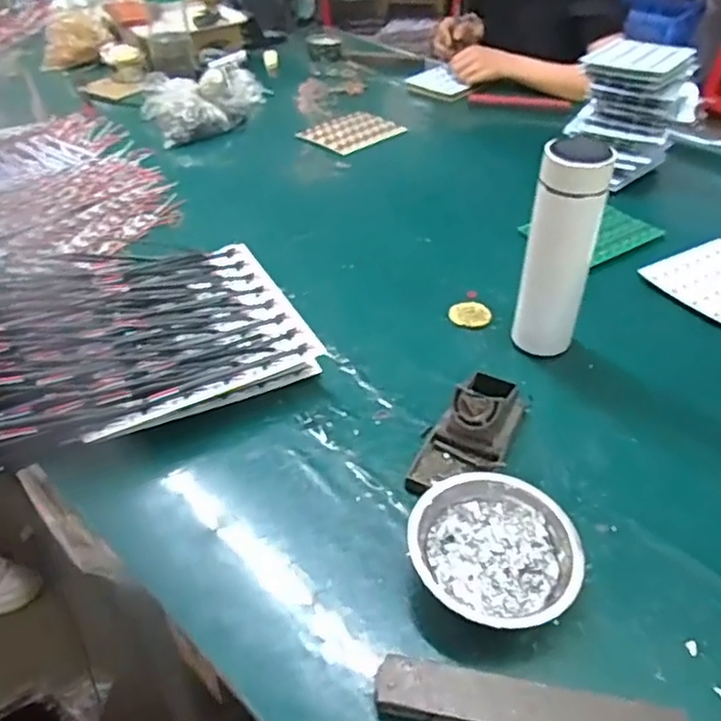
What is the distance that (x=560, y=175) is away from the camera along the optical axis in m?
0.609

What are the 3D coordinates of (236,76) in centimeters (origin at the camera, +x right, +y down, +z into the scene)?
(-24.9, -57.0, 132.8)

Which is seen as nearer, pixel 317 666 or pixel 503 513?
pixel 317 666

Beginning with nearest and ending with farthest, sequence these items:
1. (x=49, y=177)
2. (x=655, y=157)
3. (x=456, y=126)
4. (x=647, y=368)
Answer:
(x=647, y=368), (x=49, y=177), (x=655, y=157), (x=456, y=126)

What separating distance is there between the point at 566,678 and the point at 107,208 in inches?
31.50

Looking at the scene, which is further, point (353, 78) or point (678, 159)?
point (353, 78)

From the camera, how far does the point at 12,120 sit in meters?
1.446

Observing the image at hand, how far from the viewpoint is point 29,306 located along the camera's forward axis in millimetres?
650

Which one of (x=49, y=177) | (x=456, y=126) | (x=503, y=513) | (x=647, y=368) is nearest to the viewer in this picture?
(x=503, y=513)

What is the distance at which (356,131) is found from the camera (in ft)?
3.931

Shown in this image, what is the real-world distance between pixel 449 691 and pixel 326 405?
301mm

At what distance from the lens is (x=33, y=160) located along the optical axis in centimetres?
94.5

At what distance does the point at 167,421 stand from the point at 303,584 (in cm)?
21.0

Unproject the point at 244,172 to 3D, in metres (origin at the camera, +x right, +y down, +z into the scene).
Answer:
(-0.202, -0.328, 1.154)

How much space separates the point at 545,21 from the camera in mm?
1391

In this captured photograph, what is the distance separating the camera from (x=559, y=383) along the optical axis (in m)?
0.709

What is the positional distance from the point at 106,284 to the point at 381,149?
2.248ft

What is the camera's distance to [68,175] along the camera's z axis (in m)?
0.912

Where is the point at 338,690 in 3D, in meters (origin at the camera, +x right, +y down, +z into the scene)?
(-0.015, 0.226, 0.454)

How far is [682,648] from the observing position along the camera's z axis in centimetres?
48.3

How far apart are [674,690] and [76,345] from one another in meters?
0.557

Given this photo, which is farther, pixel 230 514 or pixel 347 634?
pixel 230 514

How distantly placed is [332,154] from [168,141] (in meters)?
0.286
